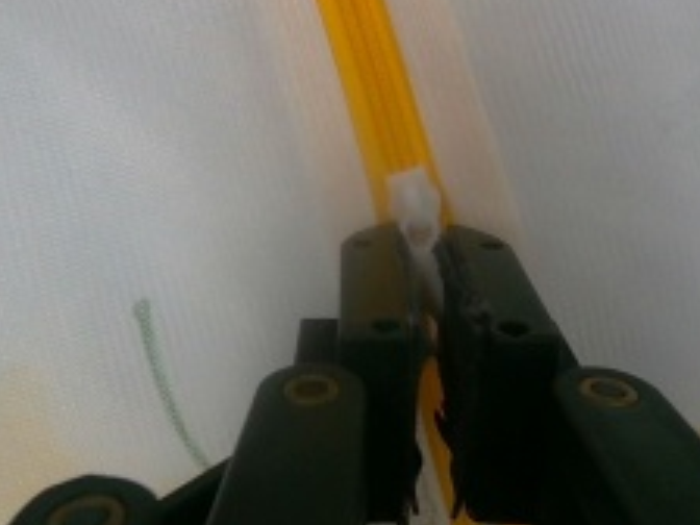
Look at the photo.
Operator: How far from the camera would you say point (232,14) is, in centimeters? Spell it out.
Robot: ten centimetres
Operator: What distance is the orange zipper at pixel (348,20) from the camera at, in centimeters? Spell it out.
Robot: ten centimetres
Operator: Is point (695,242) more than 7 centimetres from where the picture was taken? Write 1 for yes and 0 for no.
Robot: 1
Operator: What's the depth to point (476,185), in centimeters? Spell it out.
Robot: eleven centimetres
